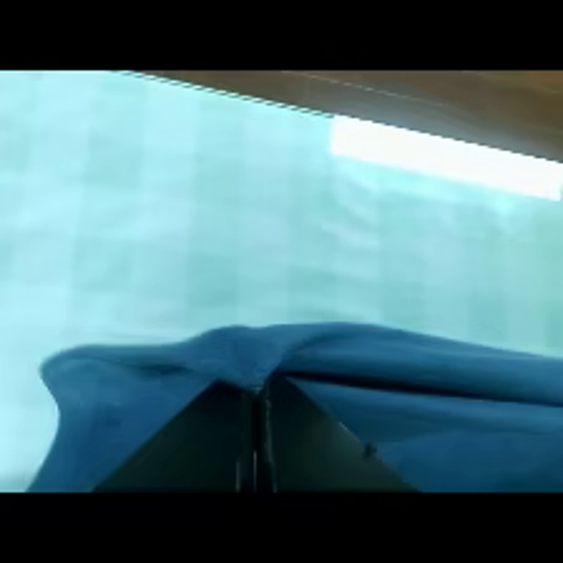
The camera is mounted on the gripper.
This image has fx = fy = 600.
**Which sits closer to the camera, pixel column 229, row 194 or pixel column 498, row 179, in this frame?**
pixel column 229, row 194

**From where this photo was taken, how far away is pixel column 76, row 116? Roughly is fine.**
44 cm

**which one closer to camera, pixel column 503, row 184 or pixel column 106, row 237?**
pixel column 106, row 237

**Tell me if pixel column 395, row 182 is nearer to the camera than 80 cm. (yes/no)**
yes

**Straight-line distance, pixel column 503, row 184 to pixel column 255, row 285? Roughly is fine.**
26 cm

